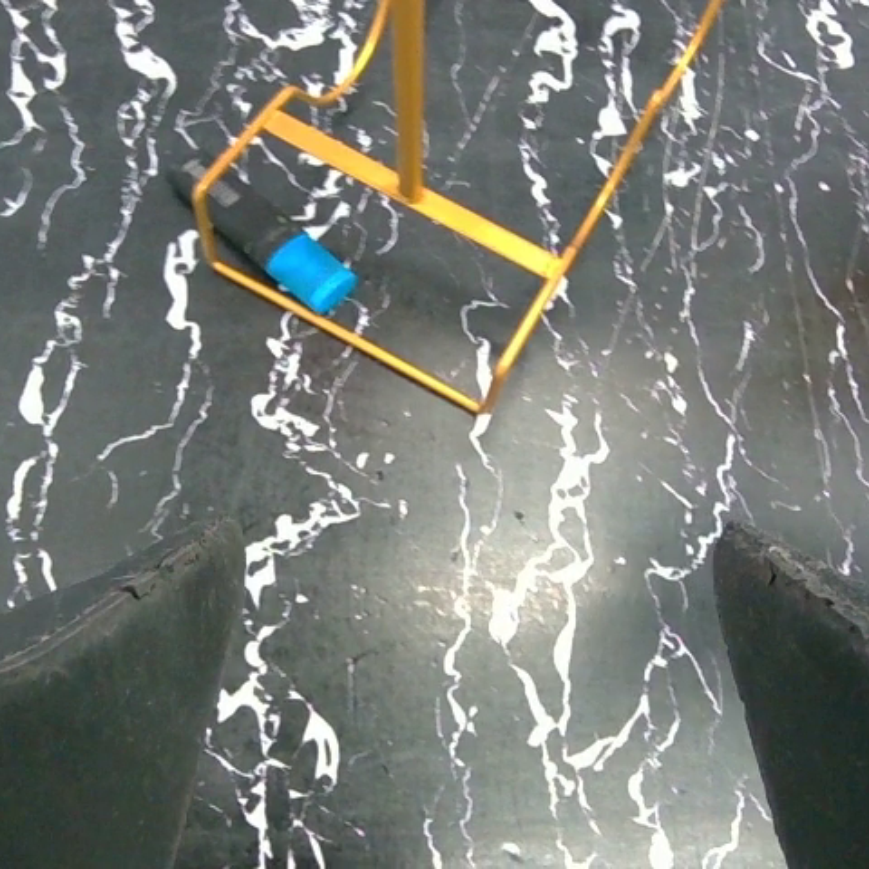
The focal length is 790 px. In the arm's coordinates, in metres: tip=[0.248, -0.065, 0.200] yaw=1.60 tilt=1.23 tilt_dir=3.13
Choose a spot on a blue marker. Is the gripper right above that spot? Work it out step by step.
Blue marker: pixel (250, 221)
Where the gripper would land: (423, 638)
Gap right in the picture ≈ -0.087 m
Gap up in the picture ≈ 0.184 m
Picture right, in the arm's axes = (cos(yaw), sin(yaw)) = (cos(1.60), sin(1.60)) = (-0.029, 1.000)
Picture up, in the arm's axes = (-sin(yaw), cos(yaw)) = (-1.000, -0.029)
Move = gap right × picture right + gap up × picture up = -0.087 × (-0.029, 1.000) + 0.184 × (-1.000, -0.029) = (-0.181, -0.092) m
New position = tip + move = (0.248, -0.065) + (-0.181, -0.092) = (0.067, -0.157) m
Distance to move = √((-0.181)² + (-0.092)²) = 0.203 m
Lined up (within 0.02 m)? 0.203 ≥ 0.02, so no
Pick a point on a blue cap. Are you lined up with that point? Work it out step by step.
Blue cap: pixel (303, 267)
Where the gripper would land: (423, 638)
Gap right in the picture ≈ -0.061 m
Gap up in the picture ≈ 0.162 m
Picture right, in the arm's axes = (cos(yaw), sin(yaw)) = (cos(1.60), sin(1.60)) = (-0.029, 1.000)
Picture up, in the arm's axes = (-sin(yaw), cos(yaw)) = (-1.000, -0.029)
Move = gap right × picture right + gap up × picture up = -0.061 × (-0.029, 1.000) + 0.162 × (-1.000, -0.029) = (-0.160, -0.066) m
New position = tip + move = (0.248, -0.065) + (-0.160, -0.066) = (0.088, -0.131) m
Distance to move = √((-0.160)² + (-0.066)²) = 0.173 m
Lined up (within 0.02 m)? 0.173 ≥ 0.02, so no
